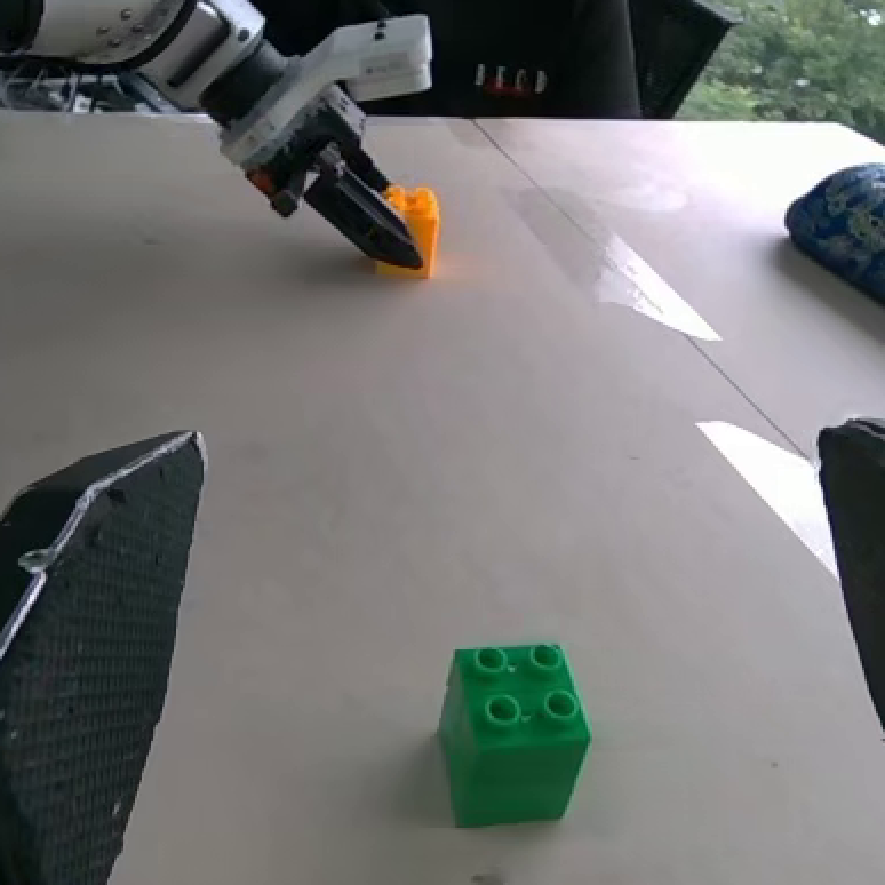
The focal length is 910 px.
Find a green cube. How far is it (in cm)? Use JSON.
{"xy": [513, 723], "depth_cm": 21.7}
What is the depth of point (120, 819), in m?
0.075
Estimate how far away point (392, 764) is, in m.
0.248
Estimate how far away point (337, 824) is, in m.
0.233
